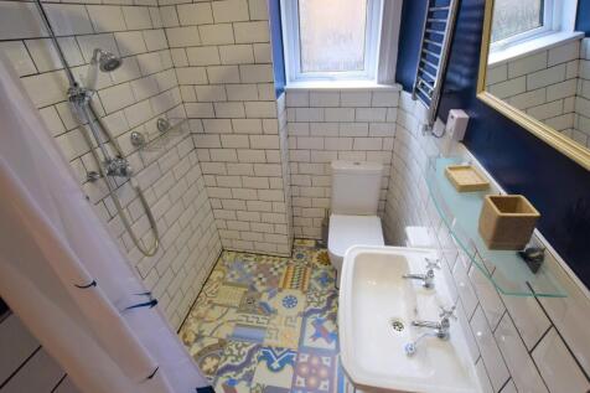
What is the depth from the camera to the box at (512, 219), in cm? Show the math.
Edges: (479, 216), (540, 216)
Physical size across the view ≈ 15.2 cm
Size in the image = 540 − 479 = 61 px
Focal length ≈ 250 px
Depth = focal length × physical size / size in the image = 250 × 15.2 / 61 = 62.3 cm
